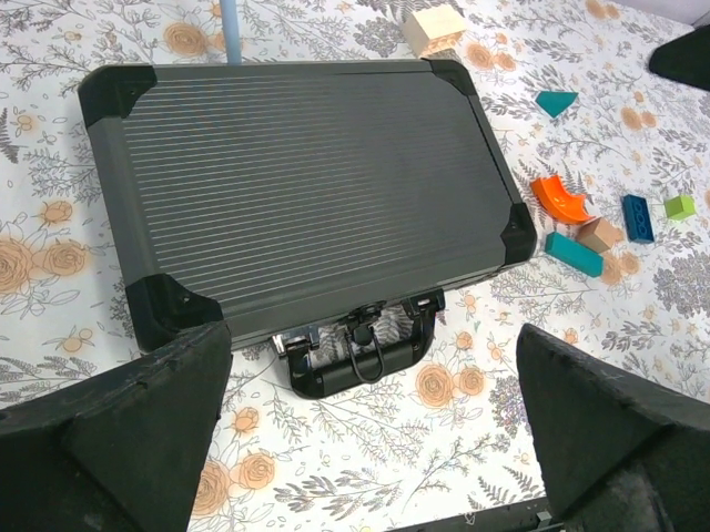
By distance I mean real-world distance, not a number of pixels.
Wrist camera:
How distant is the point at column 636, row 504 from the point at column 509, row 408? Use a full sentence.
Between the point at column 509, row 408 and the point at column 636, row 504, the distance is 41.5cm.
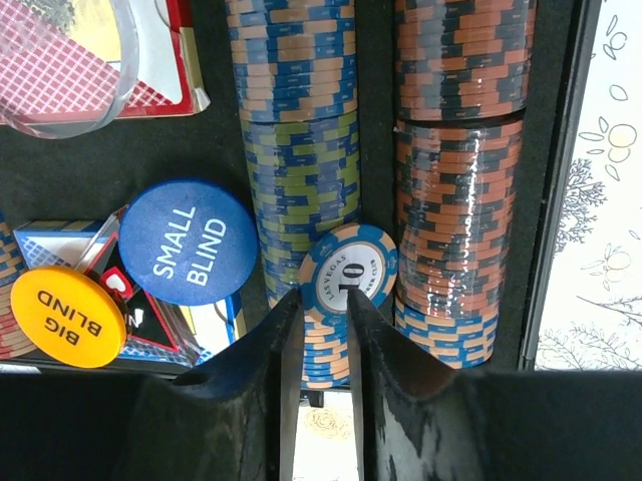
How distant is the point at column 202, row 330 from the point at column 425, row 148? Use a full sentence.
Between the point at column 425, row 148 and the point at column 202, row 330, the distance is 11.4cm.
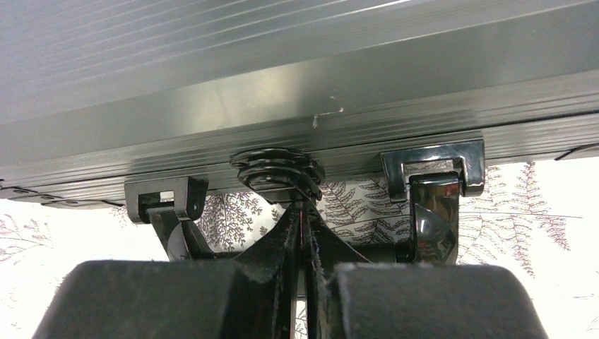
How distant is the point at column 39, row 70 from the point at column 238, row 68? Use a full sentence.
Between the point at column 238, row 68 and the point at column 39, row 70, the distance is 6.9cm.
